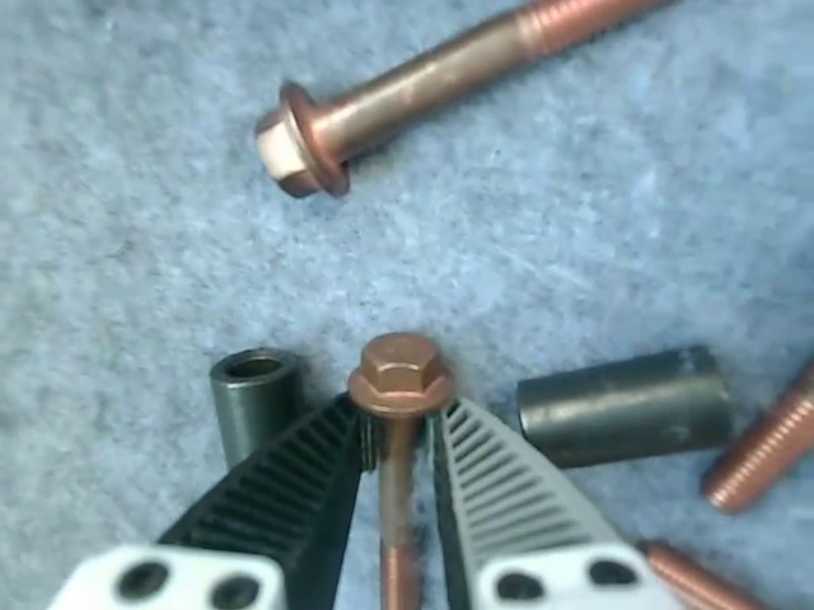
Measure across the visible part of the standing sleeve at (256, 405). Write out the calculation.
True span ≈ 1.7 cm
Endpoints: (215, 412), (304, 397)
Span in pixels = √((304 − 215)² + (412 − 397)²) = 90 px
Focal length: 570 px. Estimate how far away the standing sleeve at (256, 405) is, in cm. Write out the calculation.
Distance from the camera = focal length × true span ÷ span in pixels = 570 × 1.7 ÷ 90 = 10.8 cm
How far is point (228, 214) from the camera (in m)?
0.110
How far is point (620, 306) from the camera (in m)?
0.105
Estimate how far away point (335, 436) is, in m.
0.105
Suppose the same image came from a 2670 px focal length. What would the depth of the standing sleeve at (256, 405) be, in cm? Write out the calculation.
Distance from the camera = focal length × true span ÷ span in pixels = 2670 × 1.7 ÷ 90 = 50.4 cm
